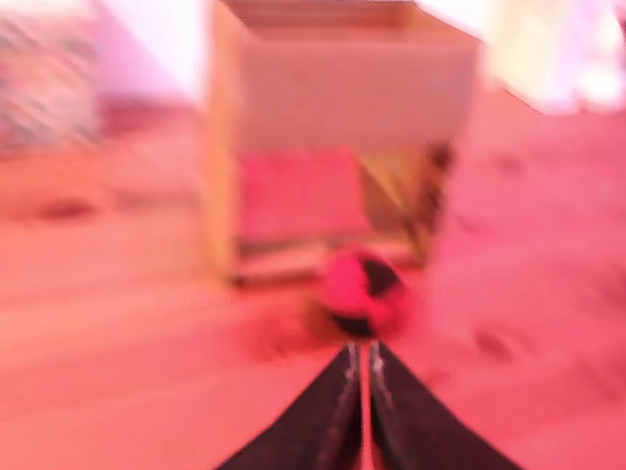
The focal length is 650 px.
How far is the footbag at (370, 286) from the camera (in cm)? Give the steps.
Actual size ≈ 5.0 cm
Edge pixels: (331, 314), (395, 270)
Size in pixels = √((395 - 331)² + (314 - 270)²) = 78 px
Distance = focal length × actual size / size in pixels = 650 × 5.0 / 78 = 41.7 cm
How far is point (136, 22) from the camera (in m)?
0.69
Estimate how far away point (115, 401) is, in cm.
35.4
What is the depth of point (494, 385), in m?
0.40
